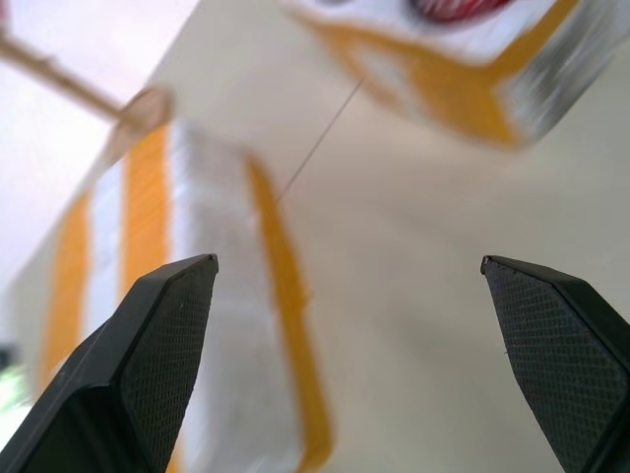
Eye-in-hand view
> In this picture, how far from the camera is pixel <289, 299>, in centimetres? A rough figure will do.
Looks like 26 cm.
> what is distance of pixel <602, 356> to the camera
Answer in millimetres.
60 mm or so.
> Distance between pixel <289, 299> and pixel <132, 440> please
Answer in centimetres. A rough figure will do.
It comes to 20 cm.
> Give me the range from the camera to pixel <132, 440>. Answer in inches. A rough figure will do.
Maybe 2 in.
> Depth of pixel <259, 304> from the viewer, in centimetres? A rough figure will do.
23 cm or so.
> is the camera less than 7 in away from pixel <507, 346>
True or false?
True
